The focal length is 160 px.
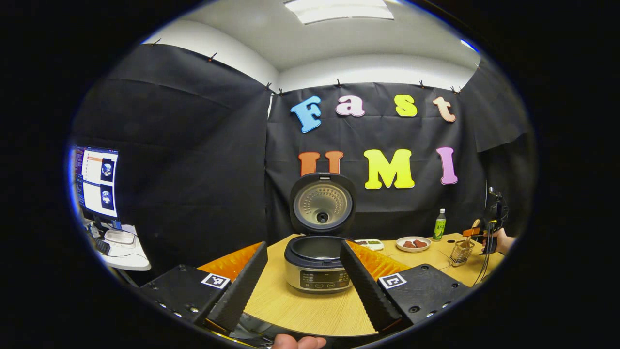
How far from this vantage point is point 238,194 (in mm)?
911

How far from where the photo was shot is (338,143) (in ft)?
3.34

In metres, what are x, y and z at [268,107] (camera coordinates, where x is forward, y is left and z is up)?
(1.130, 0.338, 0.653)

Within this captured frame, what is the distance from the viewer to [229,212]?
0.84m

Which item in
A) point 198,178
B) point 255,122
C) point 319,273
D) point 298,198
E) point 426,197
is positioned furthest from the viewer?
point 255,122

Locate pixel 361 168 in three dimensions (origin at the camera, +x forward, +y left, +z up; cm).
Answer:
(95.5, -33.9, 6.2)

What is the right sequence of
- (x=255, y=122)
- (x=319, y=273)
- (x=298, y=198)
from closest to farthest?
(x=319, y=273)
(x=298, y=198)
(x=255, y=122)

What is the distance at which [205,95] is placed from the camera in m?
0.66

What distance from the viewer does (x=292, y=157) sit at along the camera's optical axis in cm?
109.9

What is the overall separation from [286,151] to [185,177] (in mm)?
710

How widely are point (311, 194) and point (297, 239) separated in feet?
0.55

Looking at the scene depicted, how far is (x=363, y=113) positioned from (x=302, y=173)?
25.73 inches

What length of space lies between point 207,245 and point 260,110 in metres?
1.14

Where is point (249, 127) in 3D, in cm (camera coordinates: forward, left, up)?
(98.5, 42.2, 39.4)

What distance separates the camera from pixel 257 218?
1.01 m

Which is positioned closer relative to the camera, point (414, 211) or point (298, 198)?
point (298, 198)

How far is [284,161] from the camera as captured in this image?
1.09 m

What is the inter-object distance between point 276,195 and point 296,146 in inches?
17.04

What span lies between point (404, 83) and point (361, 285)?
5.321 feet

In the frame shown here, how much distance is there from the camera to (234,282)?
0.07 m

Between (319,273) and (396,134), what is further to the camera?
(396,134)

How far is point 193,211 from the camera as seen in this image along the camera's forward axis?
0.65m

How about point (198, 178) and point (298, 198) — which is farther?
point (198, 178)
